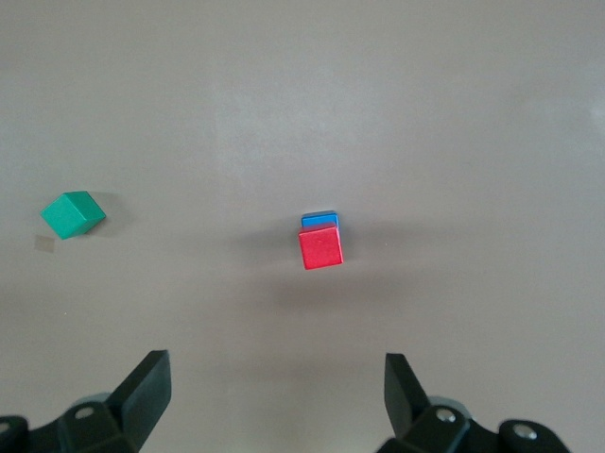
Does the red block at (319,240) lie closer than 6 inches to the tips of the claw? Reply YES or NO.

NO.

